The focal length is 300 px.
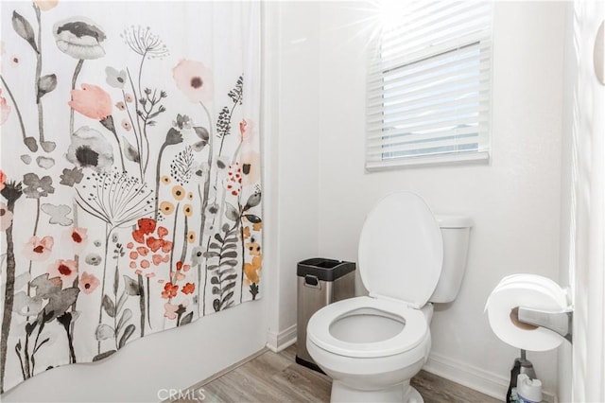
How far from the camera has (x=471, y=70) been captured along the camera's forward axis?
1.36 meters

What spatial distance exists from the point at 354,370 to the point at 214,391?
79cm

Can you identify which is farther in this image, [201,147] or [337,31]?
[337,31]

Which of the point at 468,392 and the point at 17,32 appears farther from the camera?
the point at 468,392

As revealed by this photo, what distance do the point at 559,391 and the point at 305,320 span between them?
1040 mm

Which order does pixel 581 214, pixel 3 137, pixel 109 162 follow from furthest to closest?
pixel 109 162
pixel 3 137
pixel 581 214

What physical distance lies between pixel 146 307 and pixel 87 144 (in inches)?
26.2

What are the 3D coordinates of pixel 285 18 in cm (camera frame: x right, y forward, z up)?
(-9, 171, 103)

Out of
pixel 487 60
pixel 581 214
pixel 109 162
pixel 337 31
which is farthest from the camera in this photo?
pixel 337 31

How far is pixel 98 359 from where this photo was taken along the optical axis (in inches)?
43.6

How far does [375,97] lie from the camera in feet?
5.60

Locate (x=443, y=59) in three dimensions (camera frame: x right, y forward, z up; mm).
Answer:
(680, 1459, 685)

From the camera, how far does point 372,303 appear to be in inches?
51.8

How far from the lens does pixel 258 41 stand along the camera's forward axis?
5.26 ft

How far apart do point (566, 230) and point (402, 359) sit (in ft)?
2.04

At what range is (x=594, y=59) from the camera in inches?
11.1

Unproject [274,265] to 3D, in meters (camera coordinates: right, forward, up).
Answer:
(-0.16, 1.72, -0.36)

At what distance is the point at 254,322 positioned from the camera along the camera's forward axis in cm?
167

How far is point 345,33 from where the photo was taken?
1830mm

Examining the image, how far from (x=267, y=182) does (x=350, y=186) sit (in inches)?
19.6

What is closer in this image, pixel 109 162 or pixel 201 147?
pixel 109 162

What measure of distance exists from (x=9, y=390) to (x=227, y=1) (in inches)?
67.5

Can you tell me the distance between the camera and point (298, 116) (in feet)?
5.96
